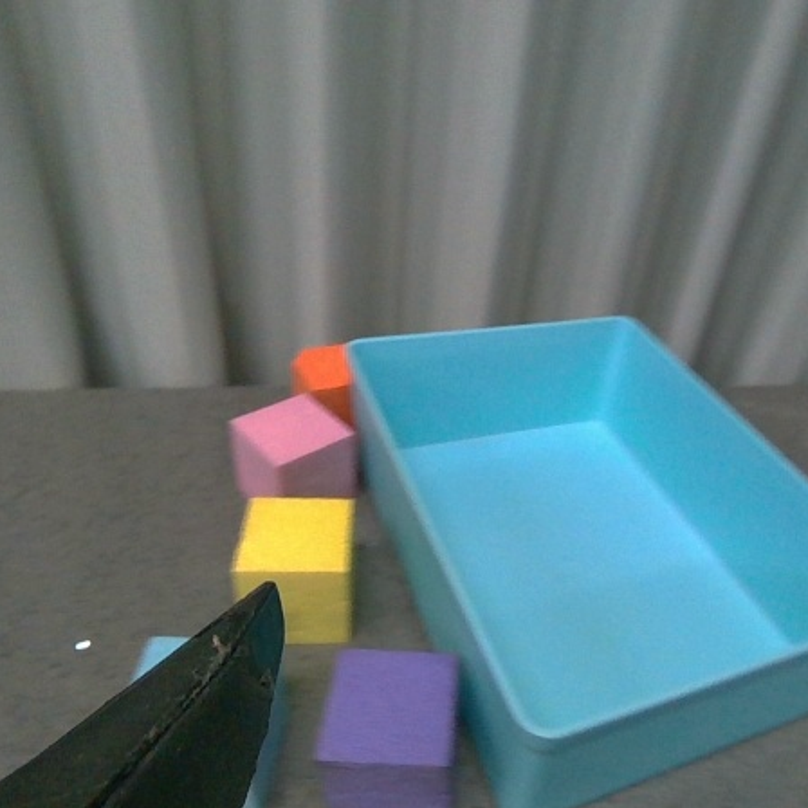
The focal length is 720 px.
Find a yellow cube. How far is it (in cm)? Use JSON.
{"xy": [294, 545], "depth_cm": 39.6}
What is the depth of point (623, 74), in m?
0.560
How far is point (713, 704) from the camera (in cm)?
33.0
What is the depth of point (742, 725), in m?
0.378
